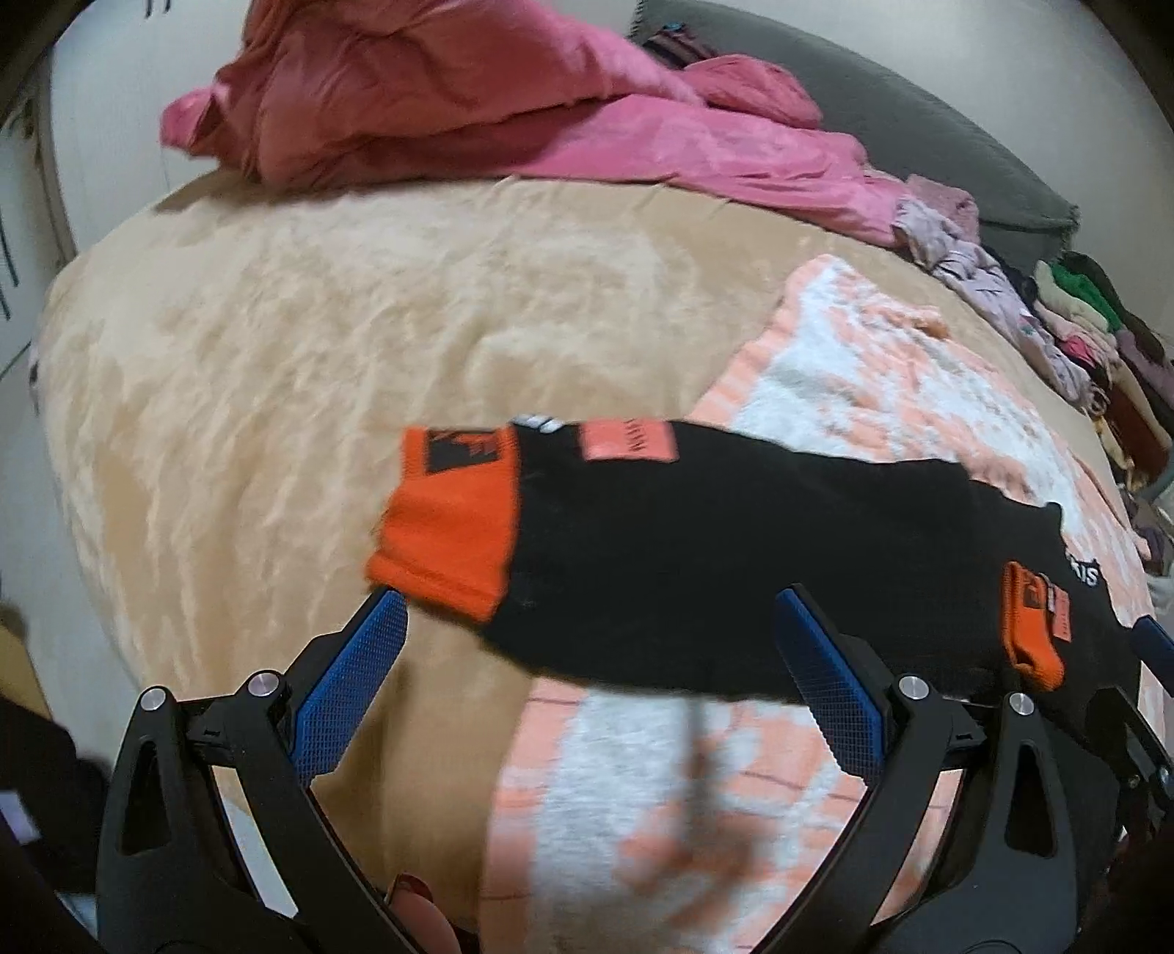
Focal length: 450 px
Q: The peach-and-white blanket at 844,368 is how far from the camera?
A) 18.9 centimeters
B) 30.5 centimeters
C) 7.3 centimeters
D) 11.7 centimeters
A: B
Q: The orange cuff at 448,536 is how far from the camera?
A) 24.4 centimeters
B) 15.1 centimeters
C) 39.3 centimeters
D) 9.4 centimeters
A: B
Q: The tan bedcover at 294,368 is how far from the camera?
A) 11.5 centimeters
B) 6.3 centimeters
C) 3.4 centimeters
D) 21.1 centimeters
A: D
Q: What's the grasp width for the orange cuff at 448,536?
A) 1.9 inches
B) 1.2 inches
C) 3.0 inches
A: A
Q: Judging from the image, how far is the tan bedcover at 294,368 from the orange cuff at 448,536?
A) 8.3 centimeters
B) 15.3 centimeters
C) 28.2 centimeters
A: B
